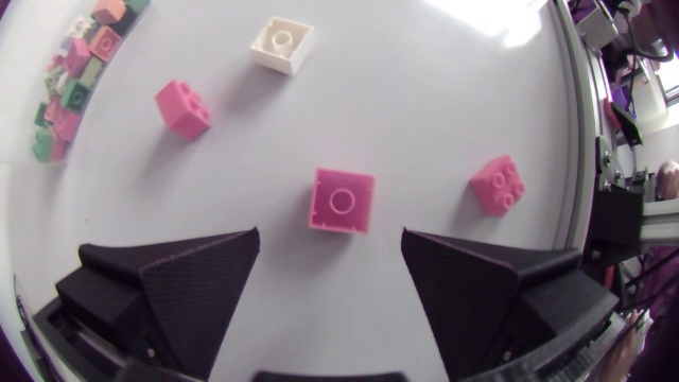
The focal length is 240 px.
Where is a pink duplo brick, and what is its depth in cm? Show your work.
Pixel: (343, 189)
Edges: (337, 231), (345, 172)
Span in the image = √((345 - 337)² + (231 - 172)²) = 60 px
True span ≈ 3.2 cm
Depth = focal length · true span / span in the image = 240 · 3.2 / 60 = 12.8 cm
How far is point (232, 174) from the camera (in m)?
0.148
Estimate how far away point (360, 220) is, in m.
0.127
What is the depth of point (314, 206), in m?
0.127
